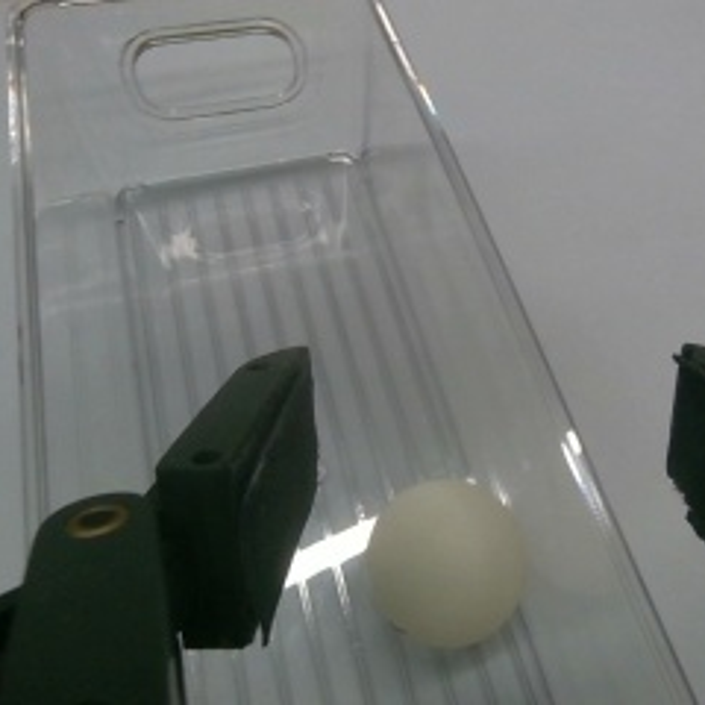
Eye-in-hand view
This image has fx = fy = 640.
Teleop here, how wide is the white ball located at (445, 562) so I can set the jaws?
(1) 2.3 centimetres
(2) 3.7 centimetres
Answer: 2
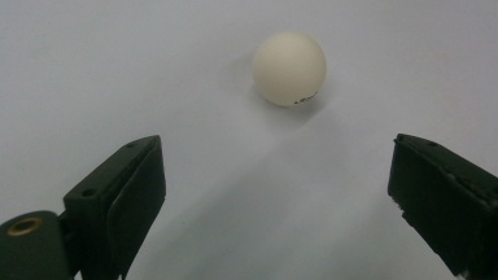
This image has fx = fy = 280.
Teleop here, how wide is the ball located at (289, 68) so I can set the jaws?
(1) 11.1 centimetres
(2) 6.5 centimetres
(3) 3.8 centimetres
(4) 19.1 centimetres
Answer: 3
